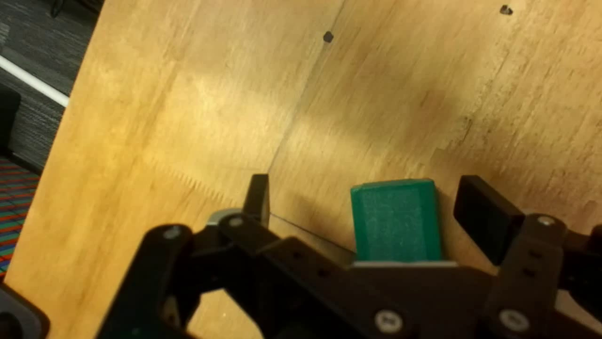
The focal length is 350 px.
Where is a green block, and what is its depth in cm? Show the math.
Location: (393, 205)
Edges: (354, 225), (437, 218)
Apparent size = √((437 − 354)² + (225 − 218)²) = 83 px
Actual size ≈ 3.7 cm
Depth = focal length × actual size / apparent size = 350 × 3.7 / 83 = 15.6 cm
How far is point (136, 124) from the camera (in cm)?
22.9
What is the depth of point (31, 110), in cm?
120.6
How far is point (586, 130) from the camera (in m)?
0.169
